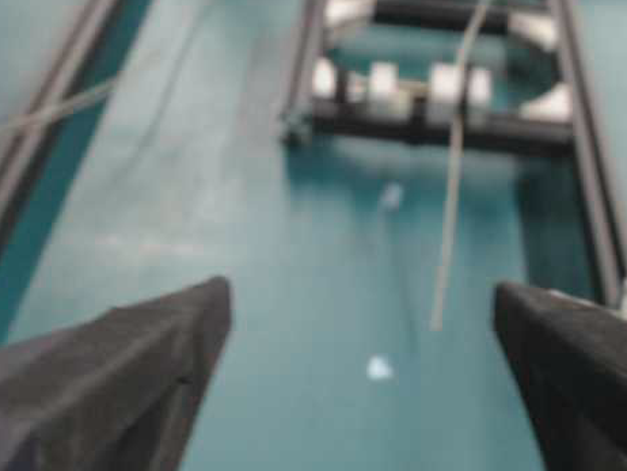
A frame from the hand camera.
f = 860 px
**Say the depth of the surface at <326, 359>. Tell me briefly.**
About 40.1 cm.

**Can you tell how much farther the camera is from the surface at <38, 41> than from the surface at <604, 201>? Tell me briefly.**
About 13.7 cm further away.

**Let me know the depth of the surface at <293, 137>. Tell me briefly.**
About 51.5 cm.

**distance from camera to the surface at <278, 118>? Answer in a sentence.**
It's roughly 49.9 cm from the lens.

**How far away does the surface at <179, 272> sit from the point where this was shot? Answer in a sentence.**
The camera is 43.7 cm from the surface at <179, 272>.

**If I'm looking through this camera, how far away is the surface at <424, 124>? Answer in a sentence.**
The camera is 48.8 cm from the surface at <424, 124>.

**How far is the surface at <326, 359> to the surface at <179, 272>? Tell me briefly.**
roughly 9.0 cm

